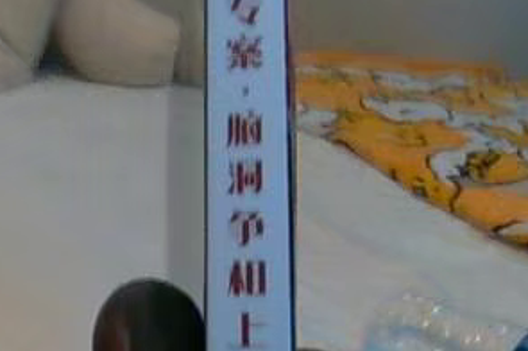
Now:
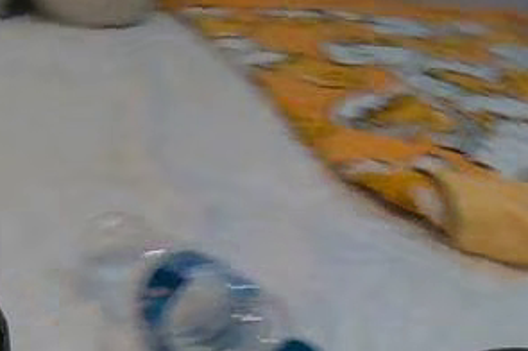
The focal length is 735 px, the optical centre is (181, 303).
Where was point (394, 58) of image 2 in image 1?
[433, 113]
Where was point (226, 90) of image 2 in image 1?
[318, 151]
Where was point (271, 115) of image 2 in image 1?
[379, 175]
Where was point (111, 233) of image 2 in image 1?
[364, 310]
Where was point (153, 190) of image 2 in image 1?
[351, 261]
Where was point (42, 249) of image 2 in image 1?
[319, 333]
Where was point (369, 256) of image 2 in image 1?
out of view
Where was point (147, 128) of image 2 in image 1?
hidden
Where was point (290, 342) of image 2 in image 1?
out of view
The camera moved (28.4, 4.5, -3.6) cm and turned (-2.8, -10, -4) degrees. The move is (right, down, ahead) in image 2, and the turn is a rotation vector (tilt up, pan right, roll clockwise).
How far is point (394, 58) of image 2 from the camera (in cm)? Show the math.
In image 1: (433, 113)
Lens distortion: small
Without the rotation = (433, 113) rotated by (2.8, 10, 4) degrees = (608, 81)
Shift in x = 608 - 394 = 214 px
Pixels from centre = 608 - 181 = 427 px
Depth = (focal length × move right - pixels from centre × move ahead) / shift = (735 × 28.4 - 427 × (-3.6)) / 214 = (20874 - (-1537.2)) / 214 = 22411.2 / 214 = 104.7 cm
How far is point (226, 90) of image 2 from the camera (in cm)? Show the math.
In image 1: (318, 151)
Lens distortion: small
Without the rotation = (318, 151) rotated by (2.8, 10, 4) degrees = (472, 119)
Shift in x = 472 - 226 = 246 px
Pixels from centre = 472 - 181 = 291 px
Depth = (focal length × move right - pixels from centre × move ahead) / shift = (735 × 28.4 - 291 × (-3.6)) / 246 = (20874 - (-1047.6)) / 246 = 21921.6 / 246 = 89.1 cm
